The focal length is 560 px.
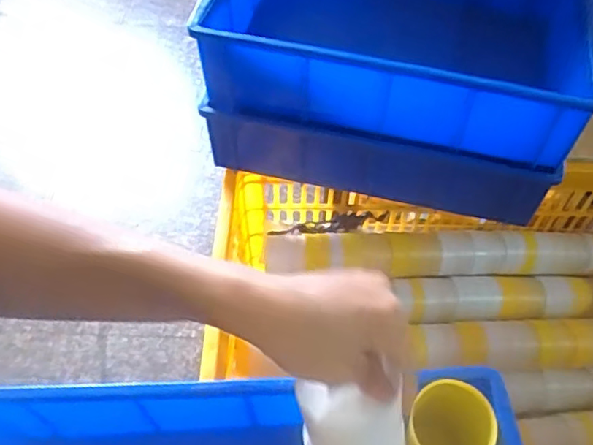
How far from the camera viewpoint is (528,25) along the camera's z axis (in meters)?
0.735

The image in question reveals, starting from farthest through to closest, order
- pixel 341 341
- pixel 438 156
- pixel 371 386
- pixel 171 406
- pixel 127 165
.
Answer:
pixel 127 165, pixel 438 156, pixel 171 406, pixel 371 386, pixel 341 341

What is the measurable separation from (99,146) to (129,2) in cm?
56.7

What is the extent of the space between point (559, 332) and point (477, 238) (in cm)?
15.7

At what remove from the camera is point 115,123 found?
6.866ft

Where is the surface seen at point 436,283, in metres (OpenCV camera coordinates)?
(0.192, 0.083, 0.752)

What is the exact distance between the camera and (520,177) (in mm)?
564

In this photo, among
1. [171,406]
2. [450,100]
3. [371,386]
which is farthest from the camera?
[450,100]

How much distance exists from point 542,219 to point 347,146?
0.373 meters

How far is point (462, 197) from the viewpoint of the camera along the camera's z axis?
2.016 feet

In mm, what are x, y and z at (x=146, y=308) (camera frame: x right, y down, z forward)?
(-85, 49, 337)

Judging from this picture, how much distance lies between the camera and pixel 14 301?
350mm

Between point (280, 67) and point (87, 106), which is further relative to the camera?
point (87, 106)

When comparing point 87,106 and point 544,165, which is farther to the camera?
point 87,106

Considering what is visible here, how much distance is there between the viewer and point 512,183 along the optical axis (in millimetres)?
573

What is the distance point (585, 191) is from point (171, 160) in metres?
1.455

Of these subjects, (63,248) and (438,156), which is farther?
(438,156)

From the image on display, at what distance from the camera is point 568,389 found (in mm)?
703

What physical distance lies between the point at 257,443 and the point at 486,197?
0.344 m

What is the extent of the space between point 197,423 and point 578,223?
60.0 cm

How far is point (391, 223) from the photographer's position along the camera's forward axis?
0.788 meters

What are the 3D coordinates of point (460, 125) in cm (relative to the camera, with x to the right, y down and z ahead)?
(16.6, -9.8, 54.6)

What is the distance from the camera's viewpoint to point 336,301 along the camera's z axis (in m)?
0.317
